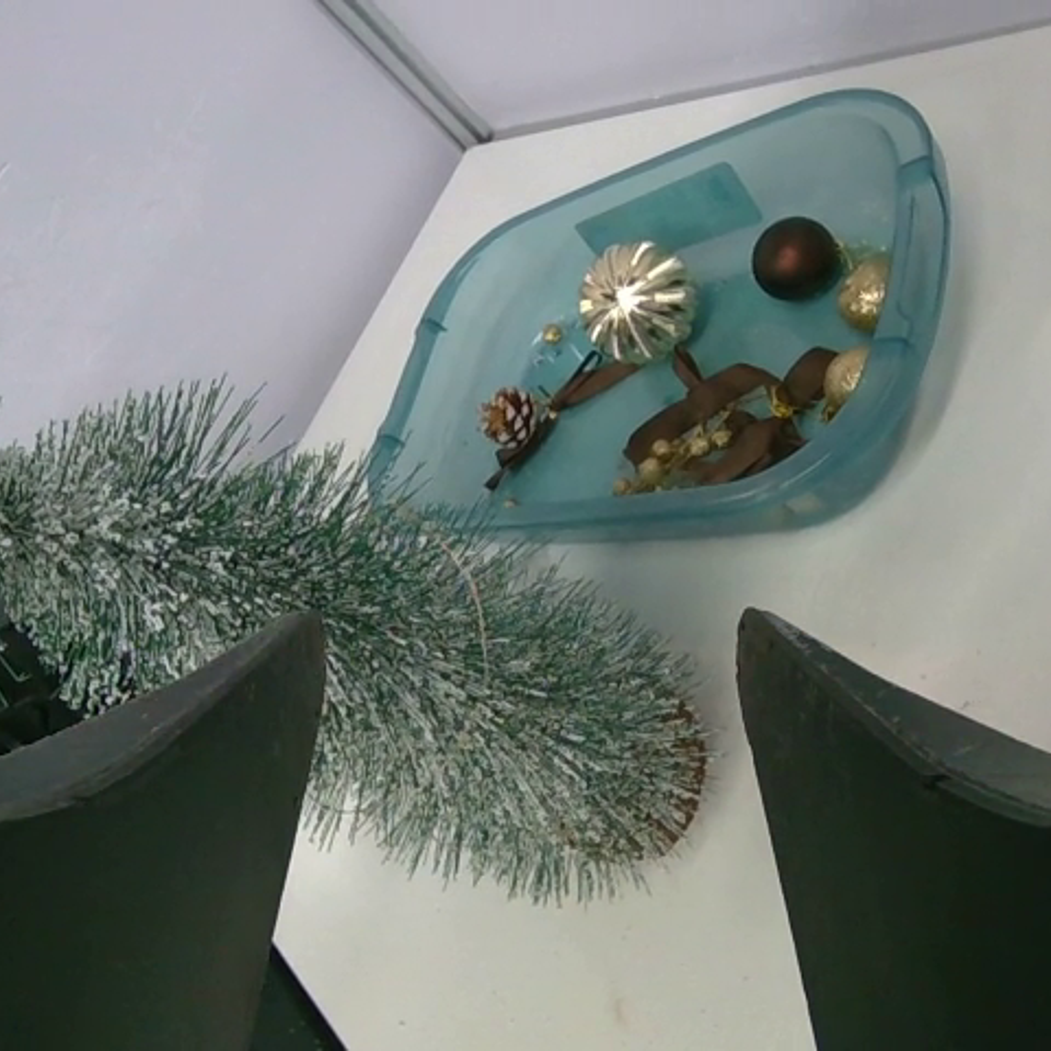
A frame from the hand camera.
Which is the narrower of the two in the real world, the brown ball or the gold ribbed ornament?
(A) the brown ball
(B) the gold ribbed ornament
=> A
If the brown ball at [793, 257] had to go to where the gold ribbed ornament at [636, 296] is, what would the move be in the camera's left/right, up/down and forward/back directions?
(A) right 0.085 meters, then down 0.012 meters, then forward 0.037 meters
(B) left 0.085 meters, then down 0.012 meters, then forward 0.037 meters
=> B
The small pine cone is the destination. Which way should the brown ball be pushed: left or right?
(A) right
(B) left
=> B
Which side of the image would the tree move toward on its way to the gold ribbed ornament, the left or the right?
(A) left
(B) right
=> B
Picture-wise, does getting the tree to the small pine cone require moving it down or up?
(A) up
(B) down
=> A
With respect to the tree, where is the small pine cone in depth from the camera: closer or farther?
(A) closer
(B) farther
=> B
